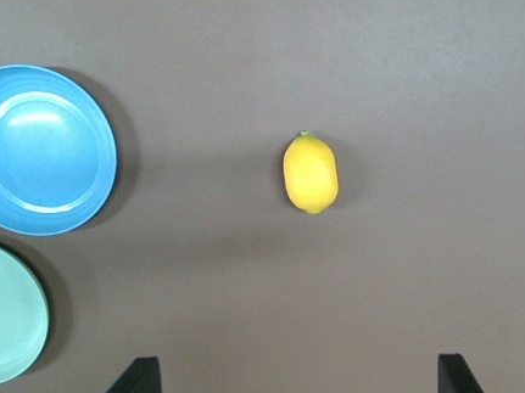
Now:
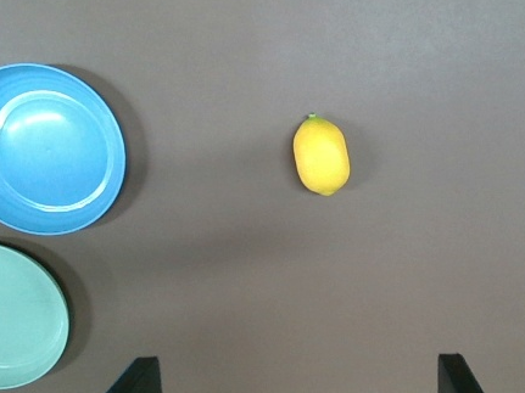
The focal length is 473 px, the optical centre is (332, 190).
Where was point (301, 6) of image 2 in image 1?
[300, 26]
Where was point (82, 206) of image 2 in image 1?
[70, 208]
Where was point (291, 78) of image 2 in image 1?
[286, 95]
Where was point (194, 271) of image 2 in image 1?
[177, 280]
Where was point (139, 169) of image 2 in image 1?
[130, 175]
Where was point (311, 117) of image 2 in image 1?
[303, 134]
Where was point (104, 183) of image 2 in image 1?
[93, 187]
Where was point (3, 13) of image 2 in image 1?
[5, 14]
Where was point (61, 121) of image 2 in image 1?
[56, 123]
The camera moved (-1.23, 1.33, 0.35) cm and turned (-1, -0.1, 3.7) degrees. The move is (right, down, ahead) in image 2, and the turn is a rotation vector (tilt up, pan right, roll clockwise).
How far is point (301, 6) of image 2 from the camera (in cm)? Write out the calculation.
In image 1: (300, 26)
Lens distortion: small
With the camera's turn undone = (300, 26) rotated by (1, 0.1, -3.7) degrees = (290, 19)
Parallax in y = 19 - 6 = 13 px
Pixels from centre = 19 - 190 = -171 px
Depth = (focal length * move down - pixels from centre * move ahead) / parallax = (473 * 1.33 - (-171) * 0.35) / 13 = (629.09 - (-59.85)) / 13 = 688.94 / 13 = 53.0 cm
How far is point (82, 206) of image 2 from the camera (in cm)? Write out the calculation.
In image 1: (70, 208)
Lens distortion: small
With the camera's turn undone = (70, 208) rotated by (1, 0.1, -3.7) degrees = (73, 217)
Parallax in y = 217 - 206 = 11 px
Pixels from centre = 217 - 190 = 27 px
Depth = (focal length * move down - pixels from centre * move ahead) / parallax = (473 * 1.33 - 27 * 0.35) / 11 = (629.09 - 9.45) / 11 = 619.64 / 11 = 56.3 cm
